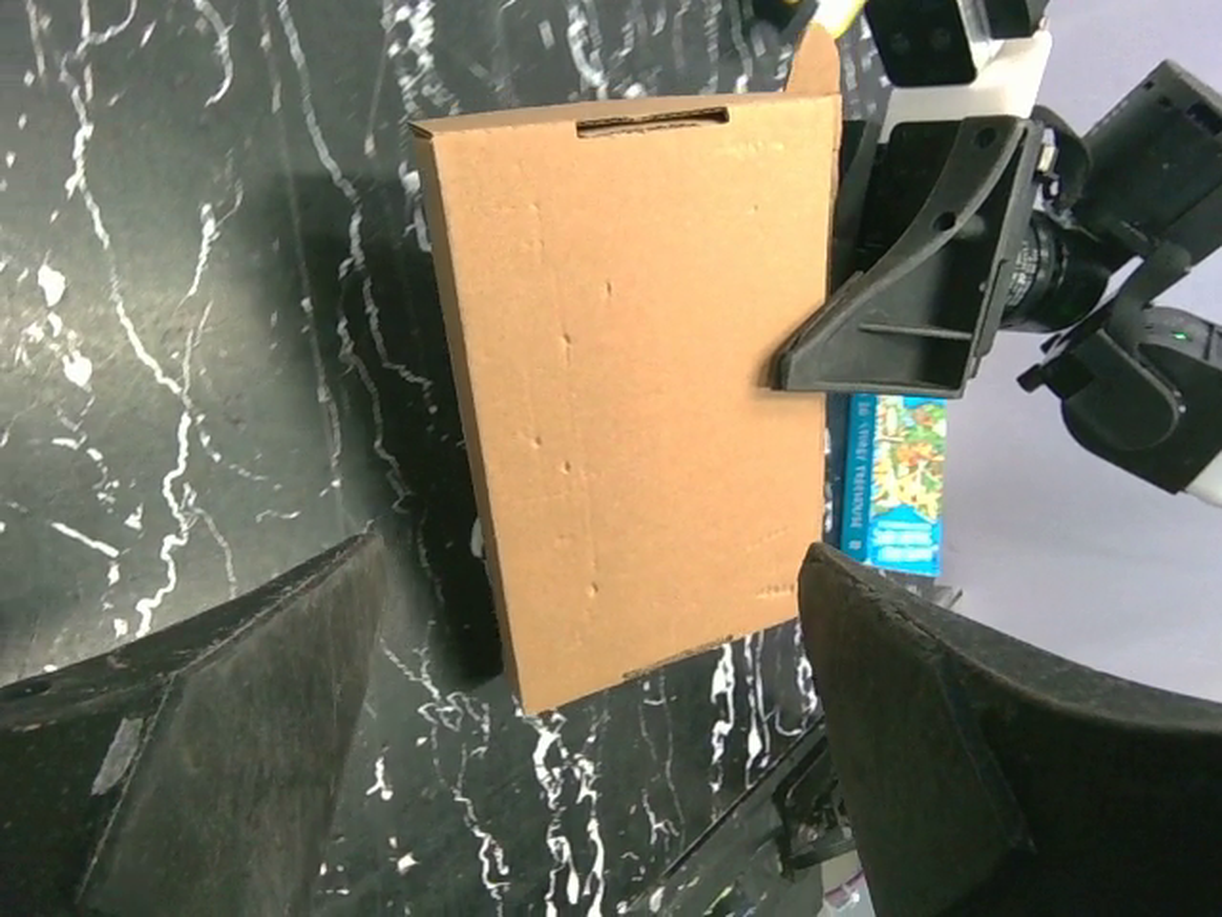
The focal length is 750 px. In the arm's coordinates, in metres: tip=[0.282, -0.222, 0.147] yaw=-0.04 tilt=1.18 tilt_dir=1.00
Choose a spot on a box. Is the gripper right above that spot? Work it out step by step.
Box: at (631, 249)
Where the gripper would land: (270, 535)
Gap right in the picture ≈ 0.064 m
Gap up in the picture ≈ 0.088 m
Picture right, in the arm's axes = (cos(yaw), sin(yaw)) = (cos(-0.04), sin(-0.04)) = (0.999, -0.040)
Picture up, in the arm's axes = (-sin(yaw), cos(yaw)) = (0.040, 0.999)
Move = gap right × picture right + gap up × picture up = 0.064 × (0.999, -0.040) + 0.088 × (0.040, 0.999) = (0.067, 0.085) m
Target = tip + move = (0.282, -0.222) + (0.067, 0.085) = (0.349, -0.137) m
Distance to move = √(0.067² + 0.085²) = 0.108 m
Lined up (within 0.02 m)? 0.108 ≥ 0.02, so no
